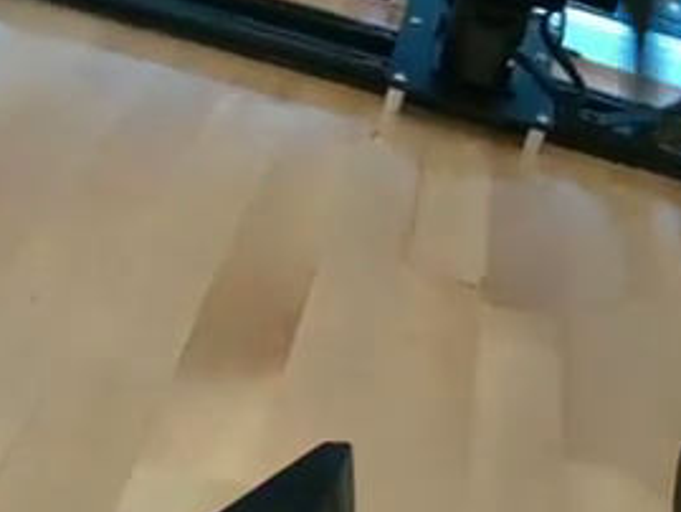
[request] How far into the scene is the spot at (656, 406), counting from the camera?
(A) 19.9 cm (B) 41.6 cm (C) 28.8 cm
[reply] B
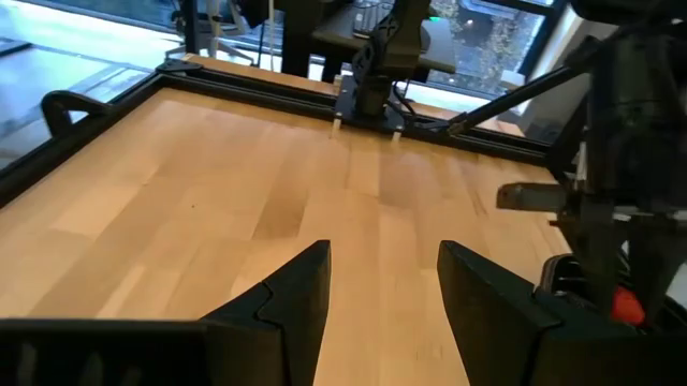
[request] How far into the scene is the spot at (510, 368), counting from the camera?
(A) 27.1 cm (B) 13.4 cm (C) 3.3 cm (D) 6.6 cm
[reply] D
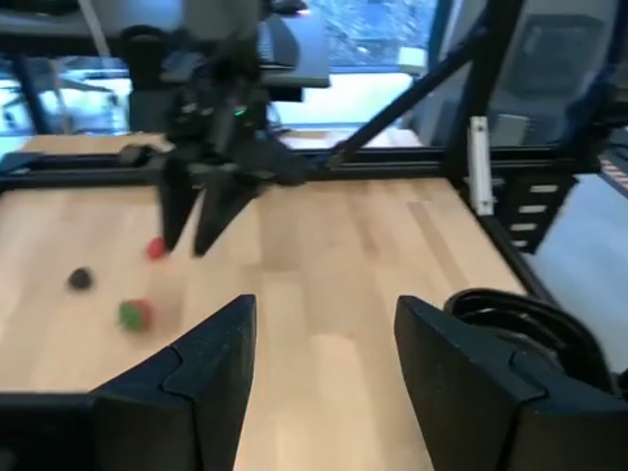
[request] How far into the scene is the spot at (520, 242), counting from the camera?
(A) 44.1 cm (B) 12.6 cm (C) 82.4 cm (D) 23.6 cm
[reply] C
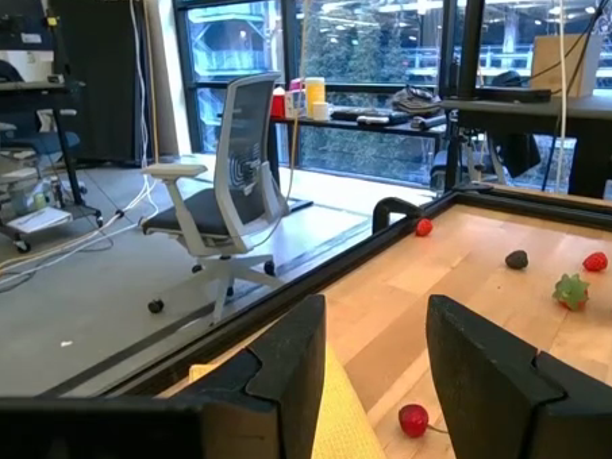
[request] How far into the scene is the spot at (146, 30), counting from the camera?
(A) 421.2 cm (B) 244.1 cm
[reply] A
